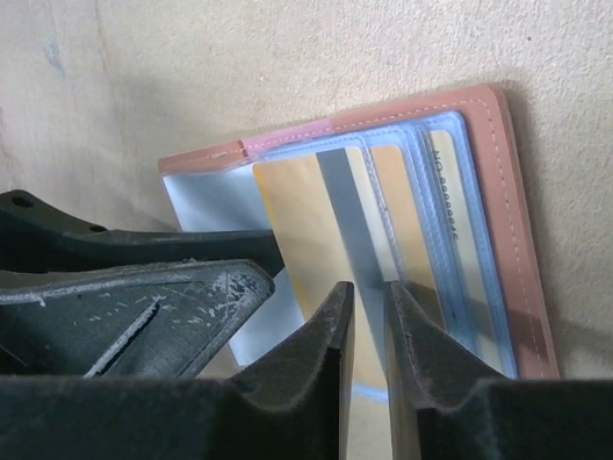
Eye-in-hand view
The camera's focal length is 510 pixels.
- the paler card at [453, 218] camera distance (inches): 5.2
- point [154, 430] camera distance (inches): 1.3
- point [271, 12] camera distance (inches): 6.3
- point [135, 63] camera distance (inches): 8.7
